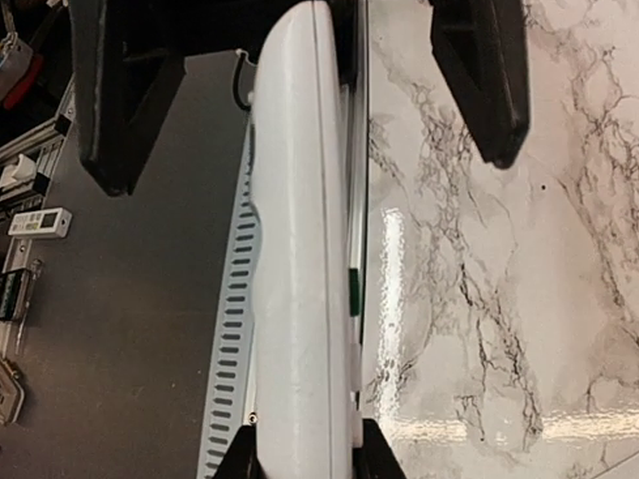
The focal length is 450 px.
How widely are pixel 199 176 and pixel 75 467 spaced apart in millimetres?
335

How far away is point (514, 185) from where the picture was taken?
11.91 inches

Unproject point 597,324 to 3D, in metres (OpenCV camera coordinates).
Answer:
(0.175, 0.055, 0.245)

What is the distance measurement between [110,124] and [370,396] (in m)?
0.261

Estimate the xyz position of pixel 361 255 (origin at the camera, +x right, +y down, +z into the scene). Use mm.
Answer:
(31, 12, 336)

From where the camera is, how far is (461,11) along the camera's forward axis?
4.21 inches

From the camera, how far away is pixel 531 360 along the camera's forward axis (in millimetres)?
257

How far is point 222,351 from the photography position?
0.355 meters

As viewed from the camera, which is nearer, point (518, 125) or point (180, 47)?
point (518, 125)

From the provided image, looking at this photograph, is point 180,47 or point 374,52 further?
point 374,52

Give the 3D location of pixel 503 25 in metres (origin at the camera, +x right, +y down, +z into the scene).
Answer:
(0.035, -0.039, 0.073)

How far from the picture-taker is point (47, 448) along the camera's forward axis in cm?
40.3

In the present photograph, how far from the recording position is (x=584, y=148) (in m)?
0.287

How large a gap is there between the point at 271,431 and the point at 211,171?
390 millimetres

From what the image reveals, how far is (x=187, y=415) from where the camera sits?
0.347m

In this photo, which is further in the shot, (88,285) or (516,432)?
(88,285)

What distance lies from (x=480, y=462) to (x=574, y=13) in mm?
371

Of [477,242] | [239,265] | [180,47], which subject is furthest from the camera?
[239,265]

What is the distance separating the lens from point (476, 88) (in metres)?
0.090

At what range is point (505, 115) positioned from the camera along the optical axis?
0.075m

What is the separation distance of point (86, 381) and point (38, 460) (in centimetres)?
13.1

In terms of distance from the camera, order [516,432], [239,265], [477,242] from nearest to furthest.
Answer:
[516,432]
[477,242]
[239,265]

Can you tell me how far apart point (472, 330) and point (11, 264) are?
2.080 feet
